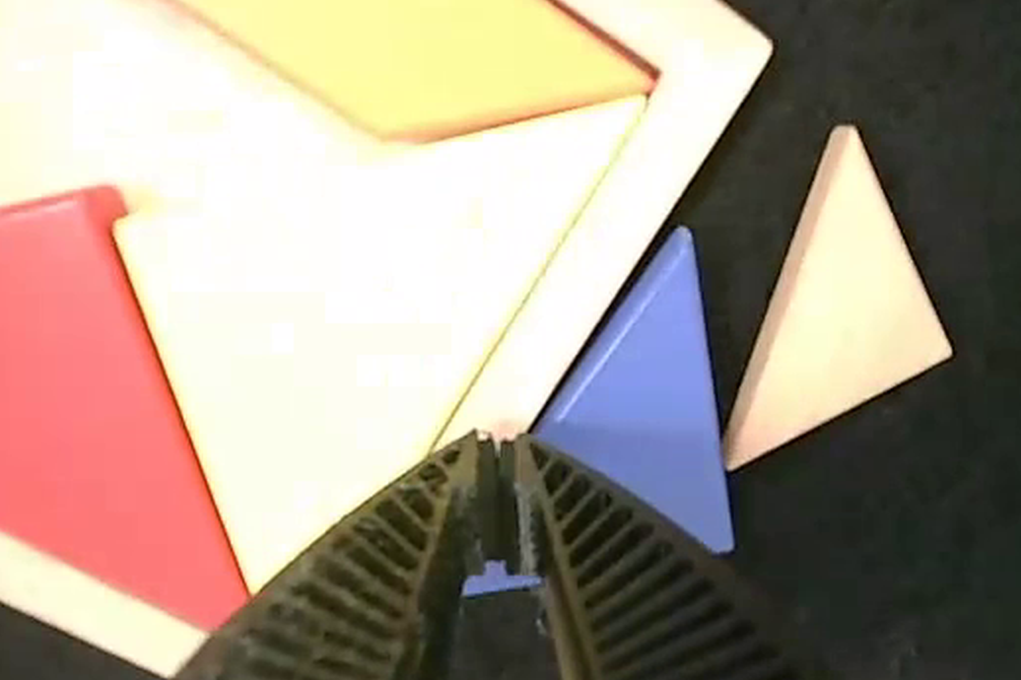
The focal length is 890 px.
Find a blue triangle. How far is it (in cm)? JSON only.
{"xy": [631, 412], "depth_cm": 12.8}
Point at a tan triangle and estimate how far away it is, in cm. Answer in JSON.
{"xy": [850, 326], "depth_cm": 13.0}
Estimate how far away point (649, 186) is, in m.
0.12
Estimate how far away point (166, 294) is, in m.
0.12
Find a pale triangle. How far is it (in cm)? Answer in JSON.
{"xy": [326, 326], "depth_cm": 12.4}
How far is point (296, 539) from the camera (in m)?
0.13
